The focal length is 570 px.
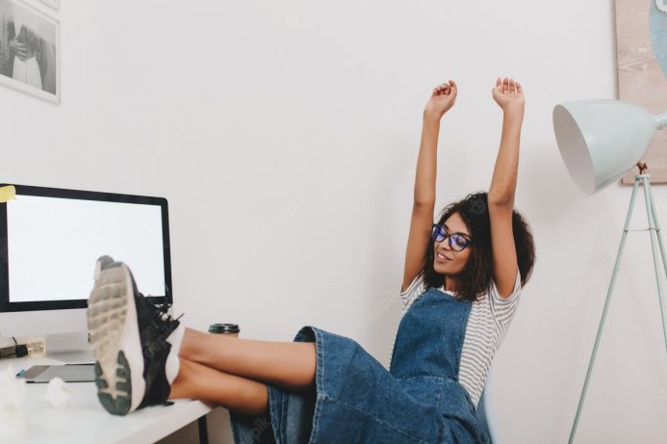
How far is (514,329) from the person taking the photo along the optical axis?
1.83 metres

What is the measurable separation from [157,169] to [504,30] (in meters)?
1.31

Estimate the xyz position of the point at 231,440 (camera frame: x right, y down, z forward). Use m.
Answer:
(-0.36, 0.77, 2.01)

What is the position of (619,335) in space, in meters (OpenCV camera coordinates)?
(0.87, 0.35, 1.76)

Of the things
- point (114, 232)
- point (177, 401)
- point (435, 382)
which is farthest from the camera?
point (114, 232)

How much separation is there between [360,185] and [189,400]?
1.11 m

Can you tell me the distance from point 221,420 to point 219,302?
0.43m

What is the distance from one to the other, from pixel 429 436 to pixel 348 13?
4.83ft

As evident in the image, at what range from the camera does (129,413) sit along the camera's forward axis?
2.94 ft

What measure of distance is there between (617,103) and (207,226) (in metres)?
1.36

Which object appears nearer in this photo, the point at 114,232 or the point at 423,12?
the point at 114,232

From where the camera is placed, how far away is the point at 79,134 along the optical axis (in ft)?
7.05

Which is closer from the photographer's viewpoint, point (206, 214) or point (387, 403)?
point (387, 403)

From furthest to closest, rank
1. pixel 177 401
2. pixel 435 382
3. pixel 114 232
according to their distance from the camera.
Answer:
pixel 114 232 → pixel 435 382 → pixel 177 401

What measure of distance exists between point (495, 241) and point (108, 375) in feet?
3.37

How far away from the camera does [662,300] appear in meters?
1.65

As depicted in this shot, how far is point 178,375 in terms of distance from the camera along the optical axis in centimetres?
101

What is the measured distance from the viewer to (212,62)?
2.13m

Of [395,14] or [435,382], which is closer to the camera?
[435,382]

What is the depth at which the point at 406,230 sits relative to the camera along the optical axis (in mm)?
1916

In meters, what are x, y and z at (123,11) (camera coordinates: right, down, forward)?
(-0.81, -0.81, 2.22)

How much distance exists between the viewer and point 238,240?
204 cm

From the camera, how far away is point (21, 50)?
1862 mm
